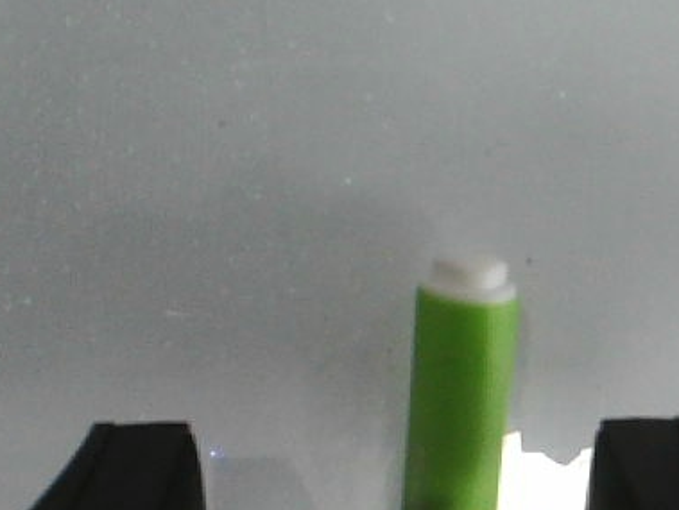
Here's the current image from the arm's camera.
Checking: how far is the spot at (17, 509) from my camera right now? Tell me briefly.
Maybe 15.1cm.
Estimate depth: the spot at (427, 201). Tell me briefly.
14.3cm.
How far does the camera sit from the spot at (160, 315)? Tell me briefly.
Close to 14.6cm.
